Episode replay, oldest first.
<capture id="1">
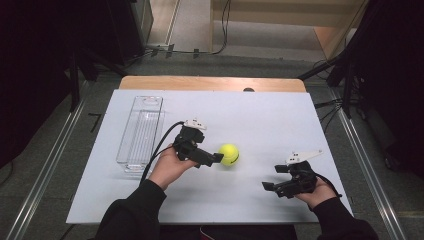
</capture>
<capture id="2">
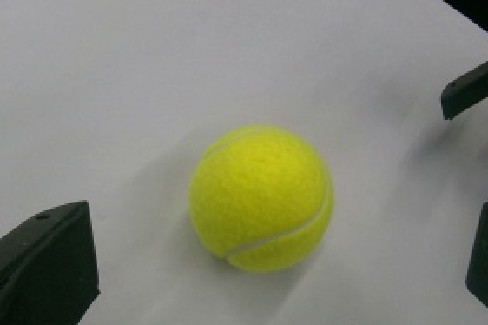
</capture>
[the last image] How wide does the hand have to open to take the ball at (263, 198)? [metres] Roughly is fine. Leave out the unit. 0.06
